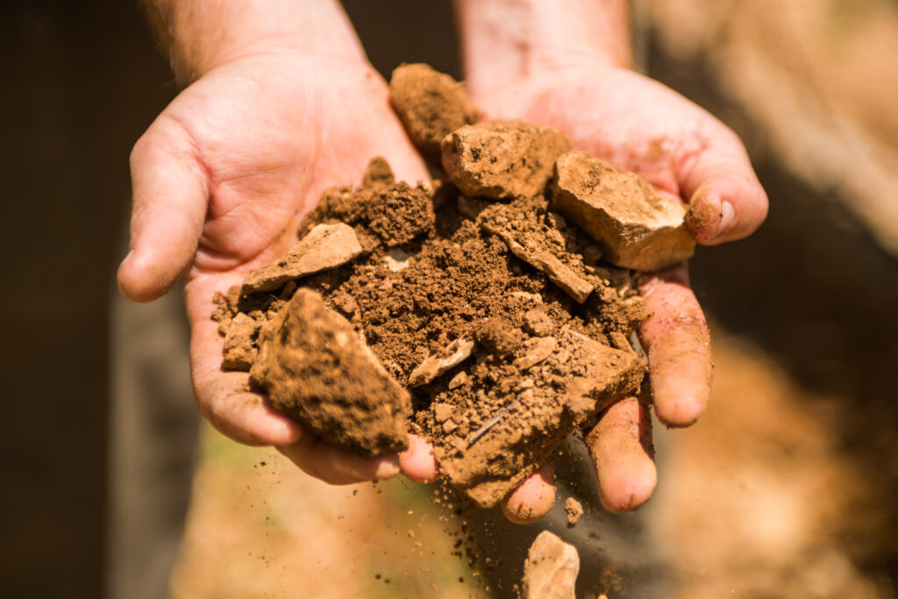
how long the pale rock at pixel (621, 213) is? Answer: 6.5 cm
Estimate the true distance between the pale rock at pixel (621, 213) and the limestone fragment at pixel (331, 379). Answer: 13.2 cm
